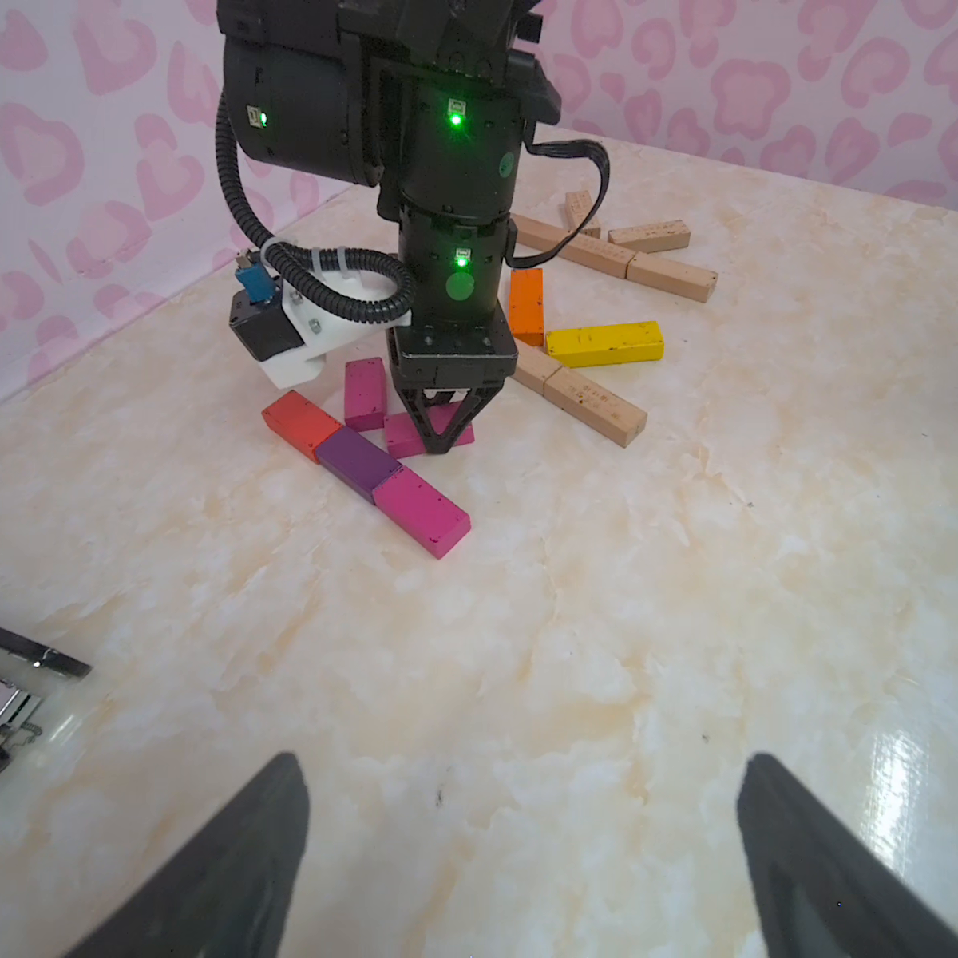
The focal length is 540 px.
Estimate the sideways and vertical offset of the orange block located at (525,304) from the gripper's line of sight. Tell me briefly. About 0.004 meters to the right and 0.003 meters up.
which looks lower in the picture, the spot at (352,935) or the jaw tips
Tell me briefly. In the picture, the spot at (352,935) appears lower than the jaw tips.
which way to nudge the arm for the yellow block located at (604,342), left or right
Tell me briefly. Should be right.
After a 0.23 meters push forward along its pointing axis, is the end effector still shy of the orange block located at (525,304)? yes
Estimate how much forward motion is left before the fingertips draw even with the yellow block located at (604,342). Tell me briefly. Roughly 0.359 meters ahead of the tips.
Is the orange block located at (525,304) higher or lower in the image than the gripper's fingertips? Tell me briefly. In the image, the orange block located at (525,304) appears higher than the gripper's fingertips.
